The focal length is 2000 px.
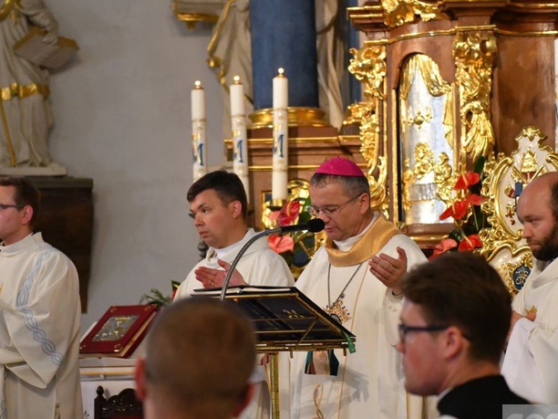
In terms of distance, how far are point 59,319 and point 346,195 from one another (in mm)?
2122

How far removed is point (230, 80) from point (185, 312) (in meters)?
13.7

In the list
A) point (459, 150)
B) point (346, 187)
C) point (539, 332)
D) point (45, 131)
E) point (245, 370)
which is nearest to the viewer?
point (245, 370)

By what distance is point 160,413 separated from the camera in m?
4.12

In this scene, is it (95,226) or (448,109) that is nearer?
(448,109)

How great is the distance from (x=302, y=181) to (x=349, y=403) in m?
4.77

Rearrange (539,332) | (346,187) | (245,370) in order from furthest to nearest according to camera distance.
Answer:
(346,187), (539,332), (245,370)

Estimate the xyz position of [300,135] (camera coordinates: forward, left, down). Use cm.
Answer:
(1403, -15, -52)

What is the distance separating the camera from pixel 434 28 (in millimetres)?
11391

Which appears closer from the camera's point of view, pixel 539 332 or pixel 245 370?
pixel 245 370

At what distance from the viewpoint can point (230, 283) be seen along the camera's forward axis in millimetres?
8788

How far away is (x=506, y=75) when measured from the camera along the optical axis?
36.8ft

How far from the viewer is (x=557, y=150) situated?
10429 mm

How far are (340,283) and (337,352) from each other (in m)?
0.38

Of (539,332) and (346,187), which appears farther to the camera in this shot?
(346,187)

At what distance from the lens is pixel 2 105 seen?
18004 mm

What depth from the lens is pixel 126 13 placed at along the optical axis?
18.9 m

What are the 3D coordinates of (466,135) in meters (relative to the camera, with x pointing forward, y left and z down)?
(10.98, -1.03, -0.40)

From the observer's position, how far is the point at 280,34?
601 inches

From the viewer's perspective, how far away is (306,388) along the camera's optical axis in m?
9.14

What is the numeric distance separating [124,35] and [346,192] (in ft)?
33.1

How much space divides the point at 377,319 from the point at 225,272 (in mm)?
718

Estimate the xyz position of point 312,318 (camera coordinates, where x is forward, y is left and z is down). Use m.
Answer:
(7.55, -0.13, 0.41)
